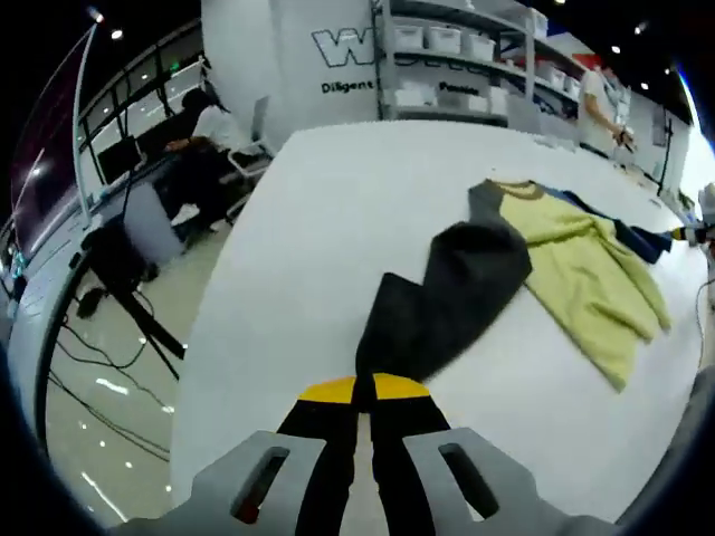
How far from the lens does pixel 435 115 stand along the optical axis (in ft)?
6.89

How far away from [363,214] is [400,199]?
0.07 meters

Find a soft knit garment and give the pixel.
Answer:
[581,251]

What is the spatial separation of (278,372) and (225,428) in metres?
0.07

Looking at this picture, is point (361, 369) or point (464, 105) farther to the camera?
point (464, 105)

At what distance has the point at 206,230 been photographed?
1.74m

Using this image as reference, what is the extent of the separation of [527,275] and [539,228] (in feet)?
0.31

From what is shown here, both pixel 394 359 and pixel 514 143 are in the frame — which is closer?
pixel 394 359

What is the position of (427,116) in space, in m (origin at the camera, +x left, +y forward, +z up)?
(-0.691, 2.102, 1.611)

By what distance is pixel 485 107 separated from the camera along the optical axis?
5.664 ft

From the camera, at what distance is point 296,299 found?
0.686ft

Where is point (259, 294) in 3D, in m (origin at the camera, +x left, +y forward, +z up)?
(0.101, 0.217, -0.026)

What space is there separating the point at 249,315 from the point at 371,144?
0.53 m

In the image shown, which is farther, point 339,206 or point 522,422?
point 339,206

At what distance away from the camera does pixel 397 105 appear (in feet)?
5.32

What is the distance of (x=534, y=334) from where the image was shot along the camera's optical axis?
0.16 metres

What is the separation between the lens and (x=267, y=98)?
4.504ft

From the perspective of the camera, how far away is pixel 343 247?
0.844 feet
